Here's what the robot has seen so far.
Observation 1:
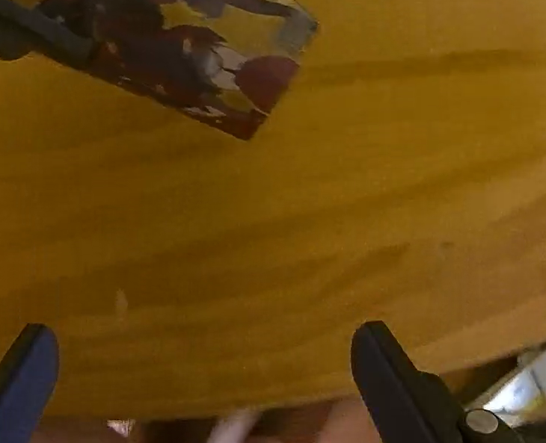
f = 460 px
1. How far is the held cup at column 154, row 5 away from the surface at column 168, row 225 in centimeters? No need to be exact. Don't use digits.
Eleven centimetres.
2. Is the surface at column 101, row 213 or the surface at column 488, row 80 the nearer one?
The surface at column 101, row 213.
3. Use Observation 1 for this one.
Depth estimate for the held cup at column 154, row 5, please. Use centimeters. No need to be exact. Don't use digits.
Twelve centimetres.
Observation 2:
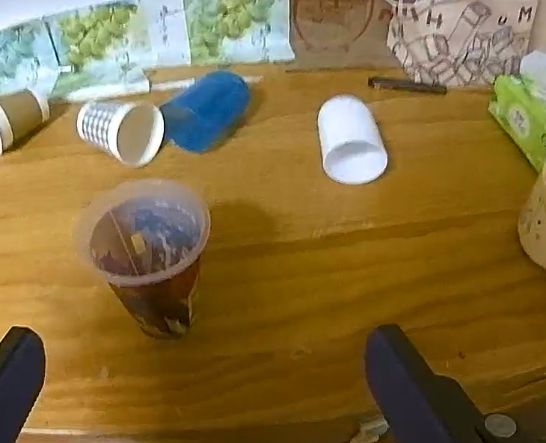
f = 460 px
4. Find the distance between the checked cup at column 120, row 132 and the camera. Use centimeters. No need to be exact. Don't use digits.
Forty-five centimetres.
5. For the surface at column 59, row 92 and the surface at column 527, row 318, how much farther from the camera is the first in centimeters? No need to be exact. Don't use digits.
Twenty-three centimetres.
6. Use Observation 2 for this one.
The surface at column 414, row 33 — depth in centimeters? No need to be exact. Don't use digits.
Fifty-seven centimetres.
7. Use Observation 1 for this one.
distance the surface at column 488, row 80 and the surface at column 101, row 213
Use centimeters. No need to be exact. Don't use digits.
Twenty-three centimetres.
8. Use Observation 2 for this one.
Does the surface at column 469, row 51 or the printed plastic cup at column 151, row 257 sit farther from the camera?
The surface at column 469, row 51.
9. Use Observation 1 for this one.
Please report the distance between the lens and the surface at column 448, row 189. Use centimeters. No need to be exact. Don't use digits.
Twenty-two centimetres.
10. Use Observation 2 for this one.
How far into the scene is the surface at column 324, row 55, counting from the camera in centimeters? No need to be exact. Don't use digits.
Sixty-five centimetres.
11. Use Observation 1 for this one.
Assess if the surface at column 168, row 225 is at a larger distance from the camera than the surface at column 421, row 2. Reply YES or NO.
NO.
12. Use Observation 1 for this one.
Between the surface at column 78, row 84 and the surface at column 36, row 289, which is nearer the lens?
The surface at column 36, row 289.
